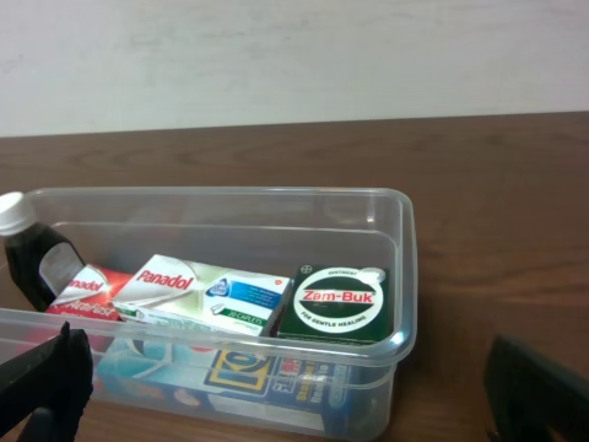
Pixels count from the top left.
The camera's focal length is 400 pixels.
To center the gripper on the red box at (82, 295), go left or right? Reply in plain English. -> To grasp the red box at (82, 295), the jaws have to slide left.
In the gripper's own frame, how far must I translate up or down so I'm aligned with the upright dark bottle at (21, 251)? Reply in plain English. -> The TCP, moving up or down in the end effector's frame to center on the upright dark bottle at (21, 251), needs to go 3.0 in down.
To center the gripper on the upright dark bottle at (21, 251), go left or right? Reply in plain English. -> To grasp the upright dark bottle at (21, 251), the jaws have to slide left.
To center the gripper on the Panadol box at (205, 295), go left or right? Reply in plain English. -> To grasp the Panadol box at (205, 295), the jaws have to slide left.
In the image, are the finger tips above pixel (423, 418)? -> Yes.
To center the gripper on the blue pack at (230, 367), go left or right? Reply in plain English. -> To grasp the blue pack at (230, 367), the jaws have to slide left.
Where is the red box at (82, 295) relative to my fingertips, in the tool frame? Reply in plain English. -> In the end effector's own frame, reaching the red box at (82, 295) takes a move of 6.3 in left, 4.4 in down and 7.3 in forward.
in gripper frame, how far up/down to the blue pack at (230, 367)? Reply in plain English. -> In the tool frame, the vertical correction needed to align with the blue pack at (230, 367) is 3.9 in down.
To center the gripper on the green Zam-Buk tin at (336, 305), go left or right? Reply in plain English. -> To grasp the green Zam-Buk tin at (336, 305), the jaws have to slide right.
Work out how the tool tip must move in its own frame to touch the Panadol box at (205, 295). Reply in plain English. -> Measured from the fingertips in the gripper frame, the Panadol box at (205, 295) lies 2.2 in left, 3.4 in down and 6.0 in forward.
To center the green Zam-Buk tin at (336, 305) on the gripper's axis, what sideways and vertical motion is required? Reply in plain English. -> Aligning the claw with the green Zam-Buk tin at (336, 305) in gripper coordinates takes 1.2 in right and 3.1 in down.
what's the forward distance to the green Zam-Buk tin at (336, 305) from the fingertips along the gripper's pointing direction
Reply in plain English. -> Only counting the approach direction, the green Zam-Buk tin at (336, 305) is forward of the fingertip plane by 5.1 in.
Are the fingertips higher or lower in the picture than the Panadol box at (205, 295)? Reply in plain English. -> The fingertips are lower in the picture.
